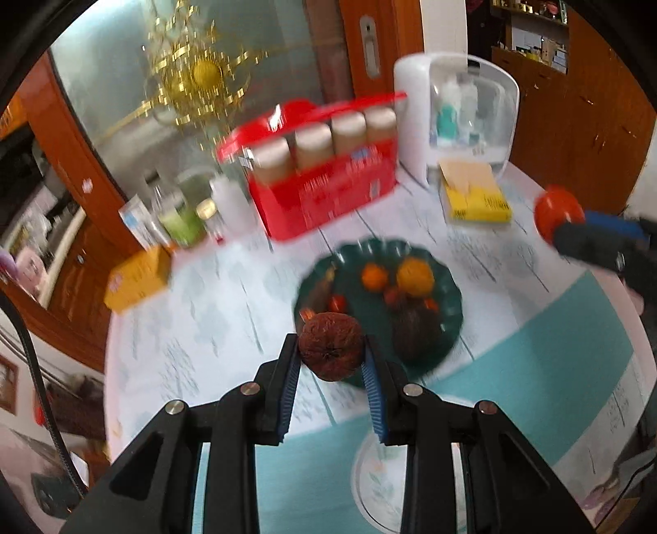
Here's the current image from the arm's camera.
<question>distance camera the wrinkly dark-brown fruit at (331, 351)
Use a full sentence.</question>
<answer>The distance from the camera to the wrinkly dark-brown fruit at (331, 351) is 10.6 cm.</answer>
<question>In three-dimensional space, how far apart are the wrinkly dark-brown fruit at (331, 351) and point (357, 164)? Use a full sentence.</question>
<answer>Going straight from the wrinkly dark-brown fruit at (331, 351) to point (357, 164) covers 36.1 cm.</answer>
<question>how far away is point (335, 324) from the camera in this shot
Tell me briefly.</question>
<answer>The picture puts point (335, 324) at a depth of 11.0 cm.</answer>
